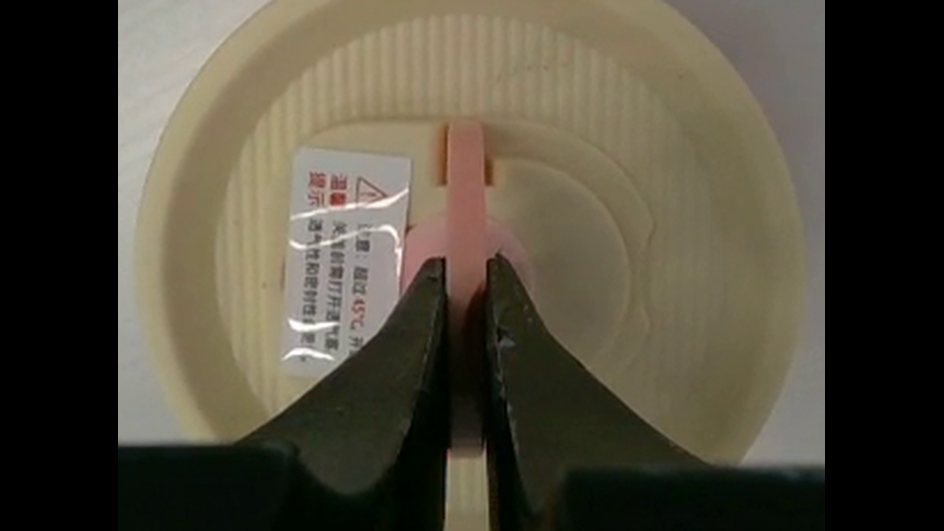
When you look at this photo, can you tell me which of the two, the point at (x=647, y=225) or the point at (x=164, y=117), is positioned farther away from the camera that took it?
the point at (x=164, y=117)
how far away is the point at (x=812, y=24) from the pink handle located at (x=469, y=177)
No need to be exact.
10 cm
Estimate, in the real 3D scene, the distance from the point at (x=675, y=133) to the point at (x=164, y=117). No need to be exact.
13 cm
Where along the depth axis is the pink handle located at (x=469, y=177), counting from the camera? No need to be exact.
14 cm
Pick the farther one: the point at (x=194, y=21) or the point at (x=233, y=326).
the point at (x=194, y=21)
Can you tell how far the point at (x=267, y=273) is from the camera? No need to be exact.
16 cm
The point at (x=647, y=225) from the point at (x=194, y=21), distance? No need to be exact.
12 cm
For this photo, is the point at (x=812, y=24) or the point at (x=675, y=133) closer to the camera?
the point at (x=675, y=133)
